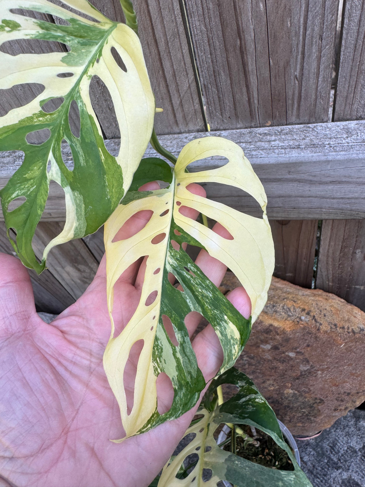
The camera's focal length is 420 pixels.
Is the yellow and green leaf @ 189,275 small enough across to fit a 20 cm opening? Yep.
Measure longest side of the yellow and green leaf @ 189,275. Round it. The estimated length of the yellow and green leaf @ 189,275 is 18 cm.
Let me know the depth of the yellow and green leaf @ 189,275. Round it. Judging by eye, the yellow and green leaf @ 189,275 is 26 cm from the camera.
